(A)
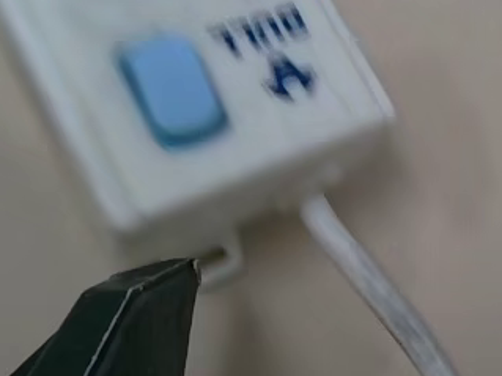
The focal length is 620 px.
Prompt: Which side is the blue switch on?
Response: left

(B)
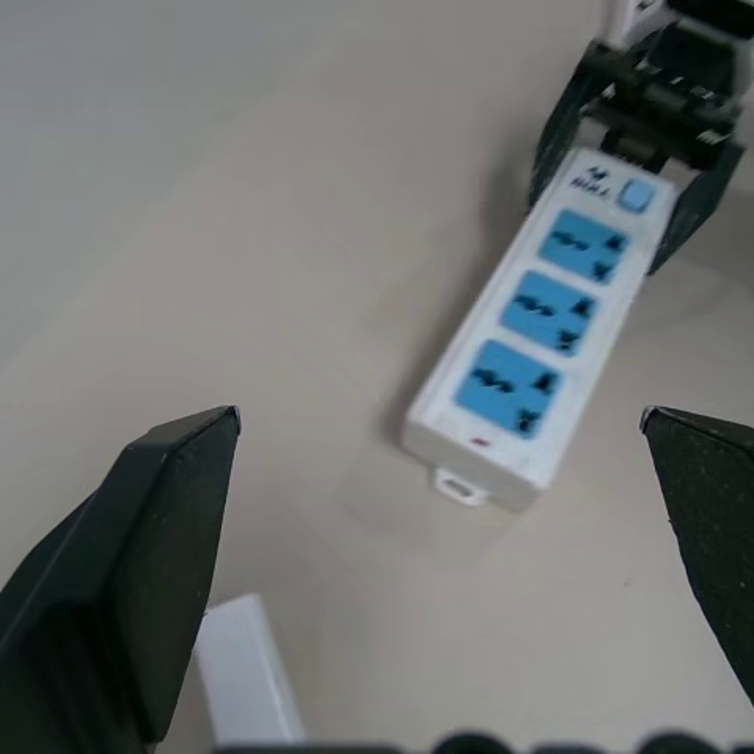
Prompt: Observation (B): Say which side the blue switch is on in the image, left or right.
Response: right

